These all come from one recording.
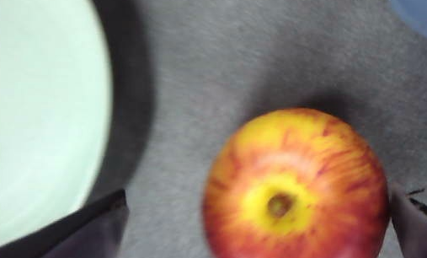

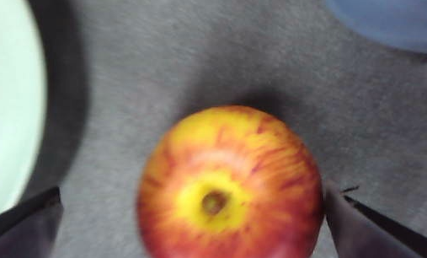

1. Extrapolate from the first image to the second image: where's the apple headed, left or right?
Left
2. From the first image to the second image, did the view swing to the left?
No
